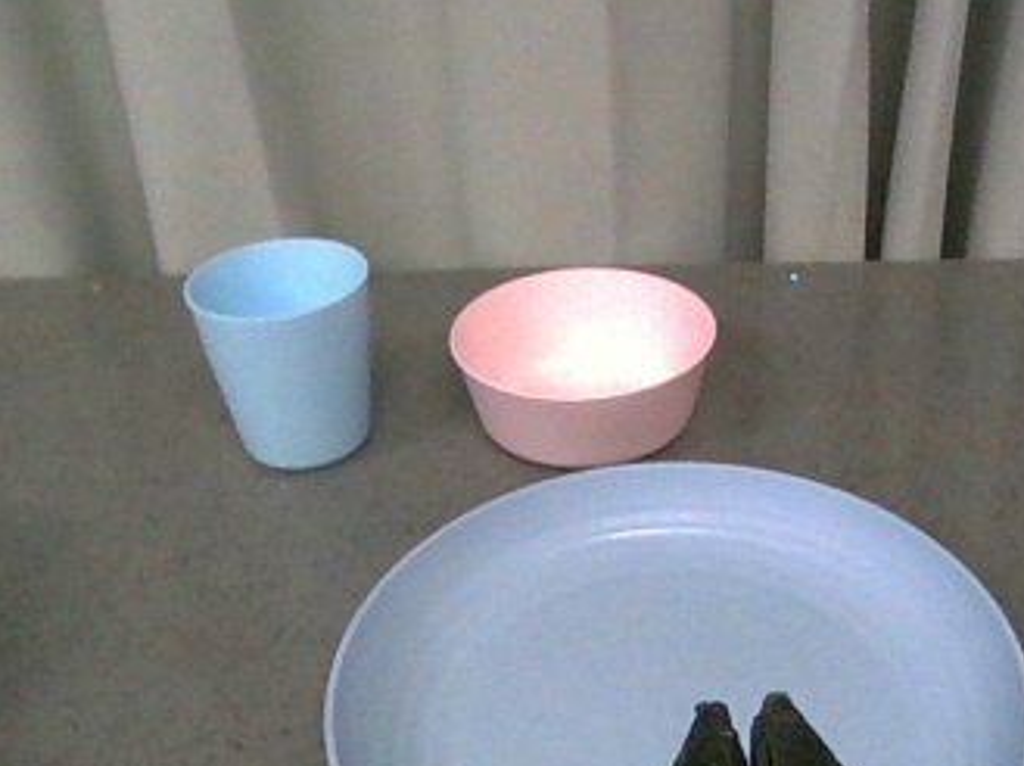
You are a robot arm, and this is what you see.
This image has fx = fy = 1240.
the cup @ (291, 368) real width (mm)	64
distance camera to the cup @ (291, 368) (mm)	501
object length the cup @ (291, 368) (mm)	100
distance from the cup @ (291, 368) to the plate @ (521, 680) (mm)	172
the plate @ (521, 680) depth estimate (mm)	417
